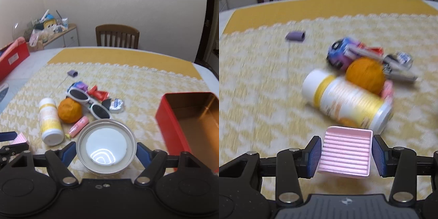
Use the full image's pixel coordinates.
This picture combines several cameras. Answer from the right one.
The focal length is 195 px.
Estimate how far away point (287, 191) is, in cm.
6.4
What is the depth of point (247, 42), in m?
0.364
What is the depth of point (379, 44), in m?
0.383
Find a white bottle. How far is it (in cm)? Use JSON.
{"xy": [345, 100], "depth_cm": 21.1}
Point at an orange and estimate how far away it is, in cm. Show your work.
Position in the image: (365, 75)
Edge pixels: (349, 65), (384, 82)
Size in the image = sqrt((384 - 349)^2 + (82 - 65)^2) = 39 px
Physical size: about 5.1 cm
Distance from the camera = focal length * physical size / size in the image = 195 * 5.1 / 39 = 25.5 cm
